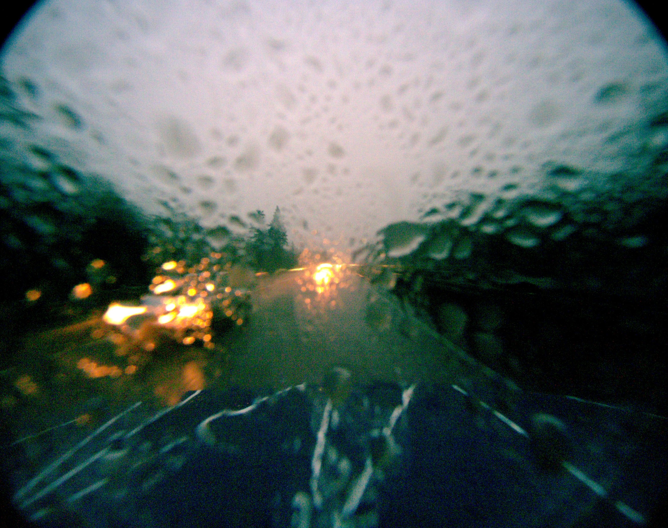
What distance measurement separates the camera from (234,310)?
6669mm

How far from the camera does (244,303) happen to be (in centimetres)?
744

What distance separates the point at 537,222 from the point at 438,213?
3233cm

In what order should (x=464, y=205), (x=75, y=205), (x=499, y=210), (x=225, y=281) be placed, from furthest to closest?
(x=464, y=205)
(x=499, y=210)
(x=75, y=205)
(x=225, y=281)

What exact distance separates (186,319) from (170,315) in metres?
0.29

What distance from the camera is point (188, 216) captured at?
62.9 m

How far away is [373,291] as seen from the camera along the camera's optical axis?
45.5ft

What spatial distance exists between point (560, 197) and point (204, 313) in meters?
72.1

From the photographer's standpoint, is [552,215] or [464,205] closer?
[552,215]

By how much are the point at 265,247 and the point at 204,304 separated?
6706 centimetres

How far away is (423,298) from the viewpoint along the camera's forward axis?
9.54 m

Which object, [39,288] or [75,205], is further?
[75,205]

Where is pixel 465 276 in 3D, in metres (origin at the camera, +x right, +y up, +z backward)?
(4.05, -0.31, -7.31)

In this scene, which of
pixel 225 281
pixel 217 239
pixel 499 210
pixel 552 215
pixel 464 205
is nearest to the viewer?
pixel 225 281

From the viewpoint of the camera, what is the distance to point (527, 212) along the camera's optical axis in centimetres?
4015

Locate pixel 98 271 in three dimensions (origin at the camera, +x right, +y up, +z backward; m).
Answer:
(-21.14, -0.39, -20.97)

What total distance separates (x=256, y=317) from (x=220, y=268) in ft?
152

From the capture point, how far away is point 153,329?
4656mm

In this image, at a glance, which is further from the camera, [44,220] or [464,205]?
[464,205]

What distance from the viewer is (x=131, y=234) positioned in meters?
36.4

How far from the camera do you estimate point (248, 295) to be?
7.76m

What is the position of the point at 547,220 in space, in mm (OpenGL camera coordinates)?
(34219, 7430, -37826)

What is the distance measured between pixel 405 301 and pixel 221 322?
7.18m
